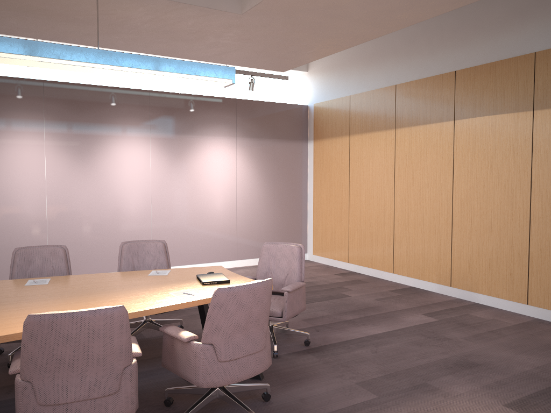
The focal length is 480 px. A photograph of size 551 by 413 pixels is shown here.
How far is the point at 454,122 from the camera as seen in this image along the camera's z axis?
21.0 ft

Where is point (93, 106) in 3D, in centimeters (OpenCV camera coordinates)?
(-279, -153, 730)

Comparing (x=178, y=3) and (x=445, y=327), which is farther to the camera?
(x=445, y=327)

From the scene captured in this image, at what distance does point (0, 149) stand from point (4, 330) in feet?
16.1

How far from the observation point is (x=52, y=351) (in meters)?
2.34

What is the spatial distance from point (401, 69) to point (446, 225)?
2.46 m

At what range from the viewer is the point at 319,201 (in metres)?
9.05

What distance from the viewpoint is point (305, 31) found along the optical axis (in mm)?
4856

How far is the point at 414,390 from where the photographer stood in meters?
3.62

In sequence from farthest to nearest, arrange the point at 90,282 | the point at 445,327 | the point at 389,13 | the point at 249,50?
the point at 249,50 → the point at 445,327 → the point at 389,13 → the point at 90,282

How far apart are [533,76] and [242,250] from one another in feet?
17.6

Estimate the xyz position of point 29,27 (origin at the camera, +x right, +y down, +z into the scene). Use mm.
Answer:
(-2426, -1768, 4702)

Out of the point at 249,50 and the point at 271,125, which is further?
the point at 271,125

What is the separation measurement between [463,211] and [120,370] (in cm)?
509

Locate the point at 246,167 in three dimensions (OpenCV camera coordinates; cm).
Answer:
(-52, -71, 869)

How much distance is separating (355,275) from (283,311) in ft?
12.7

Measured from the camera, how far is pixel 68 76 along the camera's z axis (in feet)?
24.3

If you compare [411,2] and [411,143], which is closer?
[411,2]

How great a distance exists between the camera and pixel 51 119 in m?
7.01

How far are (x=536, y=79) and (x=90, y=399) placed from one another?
5481 millimetres

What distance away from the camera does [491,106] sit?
5.91m

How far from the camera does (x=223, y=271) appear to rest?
4.37m

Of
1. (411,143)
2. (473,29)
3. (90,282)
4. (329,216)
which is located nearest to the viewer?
(90,282)
